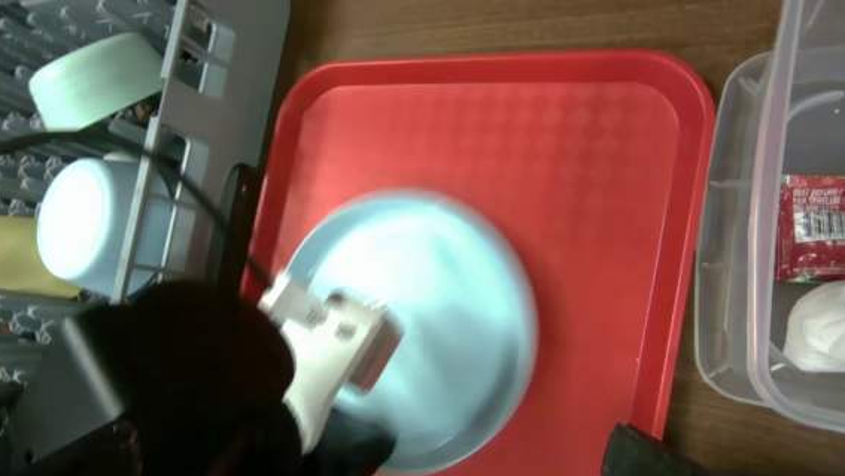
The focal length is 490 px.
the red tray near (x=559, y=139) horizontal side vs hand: Right
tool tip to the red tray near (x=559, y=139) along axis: 24.5 centimetres
